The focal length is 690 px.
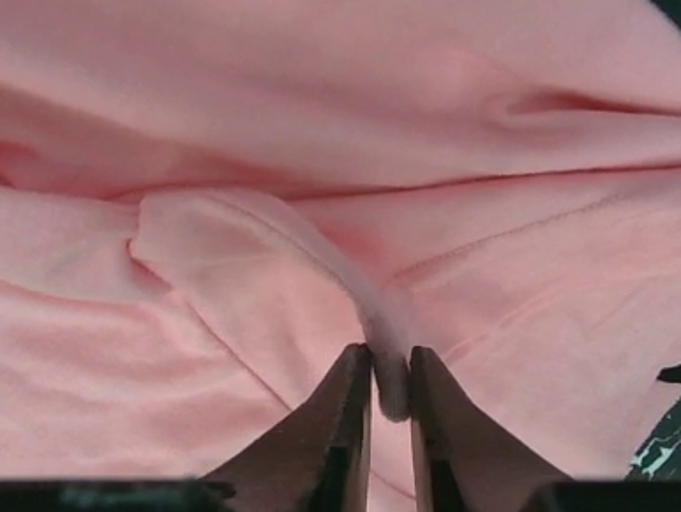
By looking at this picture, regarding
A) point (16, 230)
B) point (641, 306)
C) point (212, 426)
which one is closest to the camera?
point (16, 230)

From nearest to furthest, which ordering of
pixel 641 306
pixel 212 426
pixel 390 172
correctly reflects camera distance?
pixel 390 172 → pixel 212 426 → pixel 641 306

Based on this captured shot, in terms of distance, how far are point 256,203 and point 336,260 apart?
0.02 meters

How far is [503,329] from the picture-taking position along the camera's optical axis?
190 millimetres

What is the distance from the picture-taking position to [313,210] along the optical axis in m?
0.16

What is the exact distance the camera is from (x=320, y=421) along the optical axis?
0.10 metres

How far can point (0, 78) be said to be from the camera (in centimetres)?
12.7

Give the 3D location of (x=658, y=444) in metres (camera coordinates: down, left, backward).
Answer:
(0.078, -0.132, -0.274)

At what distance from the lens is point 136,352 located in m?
0.17

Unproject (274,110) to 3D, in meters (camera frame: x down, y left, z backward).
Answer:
(-0.030, 0.013, -0.143)

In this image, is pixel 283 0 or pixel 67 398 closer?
pixel 283 0

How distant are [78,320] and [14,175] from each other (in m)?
0.04

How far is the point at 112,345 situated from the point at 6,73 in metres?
0.07

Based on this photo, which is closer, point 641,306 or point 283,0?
point 283,0

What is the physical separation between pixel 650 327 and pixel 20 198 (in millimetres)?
178

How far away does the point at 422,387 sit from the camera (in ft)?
0.38

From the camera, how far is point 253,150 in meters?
0.14

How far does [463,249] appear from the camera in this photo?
171 millimetres

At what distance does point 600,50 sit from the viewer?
0.15 meters

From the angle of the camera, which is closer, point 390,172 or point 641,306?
point 390,172

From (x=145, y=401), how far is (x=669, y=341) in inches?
6.35

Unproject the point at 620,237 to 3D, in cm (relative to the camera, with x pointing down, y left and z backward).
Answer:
(-0.5, -7.1, -17.0)

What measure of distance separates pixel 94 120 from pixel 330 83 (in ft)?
0.16
